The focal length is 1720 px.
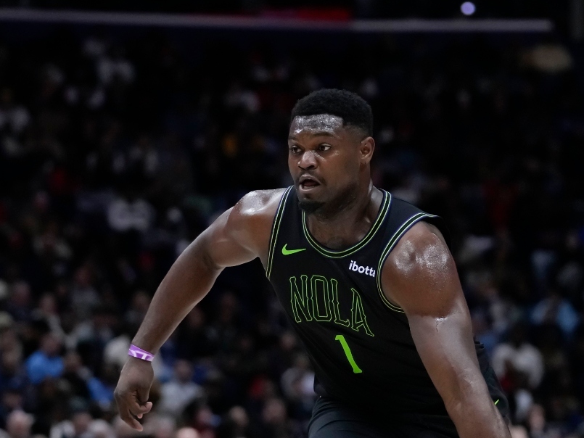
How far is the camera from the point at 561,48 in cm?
2980

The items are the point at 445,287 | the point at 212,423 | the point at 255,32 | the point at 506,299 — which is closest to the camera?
the point at 445,287

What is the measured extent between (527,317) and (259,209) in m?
18.5

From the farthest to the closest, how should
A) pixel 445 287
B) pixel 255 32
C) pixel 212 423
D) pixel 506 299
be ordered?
pixel 255 32 → pixel 506 299 → pixel 212 423 → pixel 445 287

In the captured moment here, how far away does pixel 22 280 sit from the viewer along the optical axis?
21487 mm

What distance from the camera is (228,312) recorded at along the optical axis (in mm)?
21791

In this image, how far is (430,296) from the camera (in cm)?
517

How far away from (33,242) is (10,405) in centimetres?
589

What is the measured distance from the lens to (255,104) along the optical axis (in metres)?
27.4

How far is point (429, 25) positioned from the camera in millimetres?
29861

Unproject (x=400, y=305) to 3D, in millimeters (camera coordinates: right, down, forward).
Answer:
(334, 266, 5265)

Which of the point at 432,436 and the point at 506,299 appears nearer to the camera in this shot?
the point at 432,436

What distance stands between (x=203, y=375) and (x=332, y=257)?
14874 mm

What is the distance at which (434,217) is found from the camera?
5625 mm

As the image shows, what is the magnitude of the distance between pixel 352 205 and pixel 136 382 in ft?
3.09

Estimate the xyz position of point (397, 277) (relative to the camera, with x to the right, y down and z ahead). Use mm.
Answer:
(323, 178, 5234)

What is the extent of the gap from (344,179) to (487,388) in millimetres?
796

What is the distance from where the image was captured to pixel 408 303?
5.21 m

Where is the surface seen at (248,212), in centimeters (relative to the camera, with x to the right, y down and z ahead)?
(-14, -2, 575)

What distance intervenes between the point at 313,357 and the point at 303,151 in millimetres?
853

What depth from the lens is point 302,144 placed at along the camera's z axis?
5387 mm

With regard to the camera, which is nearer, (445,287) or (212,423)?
(445,287)

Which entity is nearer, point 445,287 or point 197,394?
point 445,287
